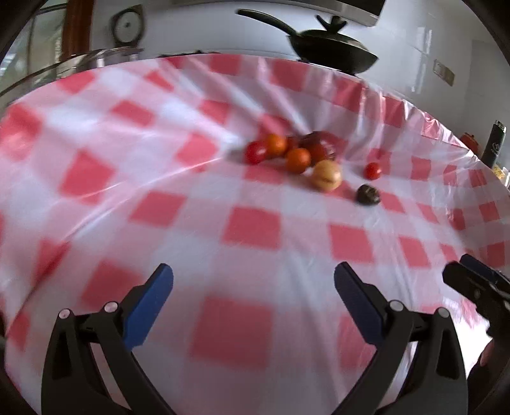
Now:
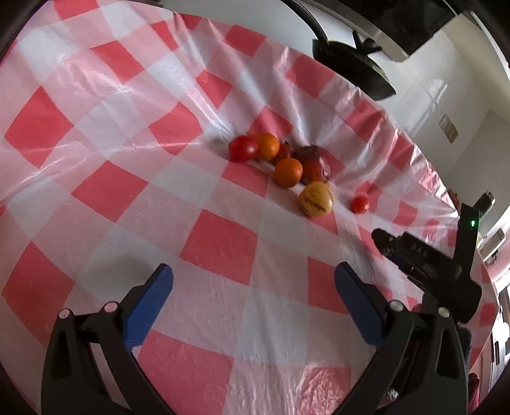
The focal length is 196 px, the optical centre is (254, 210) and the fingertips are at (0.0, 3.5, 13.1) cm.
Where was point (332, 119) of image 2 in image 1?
[321, 104]
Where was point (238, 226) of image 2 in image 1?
[263, 211]
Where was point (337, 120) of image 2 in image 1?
[326, 104]
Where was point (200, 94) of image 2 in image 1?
[207, 119]
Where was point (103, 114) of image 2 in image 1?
[136, 156]
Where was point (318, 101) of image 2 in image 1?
[304, 93]
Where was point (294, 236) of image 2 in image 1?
[312, 209]
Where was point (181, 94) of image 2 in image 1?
[192, 124]
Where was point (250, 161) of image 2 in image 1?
[264, 160]
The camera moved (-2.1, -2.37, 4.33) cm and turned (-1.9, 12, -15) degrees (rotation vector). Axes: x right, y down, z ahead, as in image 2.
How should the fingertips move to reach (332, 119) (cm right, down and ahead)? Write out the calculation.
Match in image 1: (321, 104)
Lens distortion: too large to triangulate
Depth: about 25.6 cm
Right of the camera: about 11.9 cm
Down from the camera: about -13.6 cm
Offset = (right, down, depth) - fingertips = (11.9, -13.6, 25.6) - (0.0, 3.5, 13.1) = (11.9, -17.1, 12.5) cm
Between the fingers? no
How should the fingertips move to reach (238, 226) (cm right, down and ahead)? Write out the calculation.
Match in image 1: (263, 211)
Lens distortion: small
Without the rotation = (263, 211) rotated by (1.9, -12, 15) degrees = (222, 201)
Parallax in y = 201 - 226 = -25 px
Pixels from centre = 201 - 210 = -9 px
Depth = (focal length * move down - pixels from centre * move ahead) / parallax = (196 * (-2.37) - (-9) * 4.33) / (-25) = (-464.52 - (-38.97)) / (-25) = -425.55 / (-25) = 17.0 cm
Right of the camera = (x - centre x) * depth / focal length = (238 - 254) * 17.0 / 196 = -1.4 cm
Down from the camera = (y - centre y) * depth / focal length = (226 - 210) * 17.0 / 196 = 1.4 cm
Offset = (right, down, depth) - fingertips = (-1.4, 1.4, 17.0) - (0.0, 3.5, 13.1) = (-1.4, -2.1, 3.9) cm
Between the fingers? no
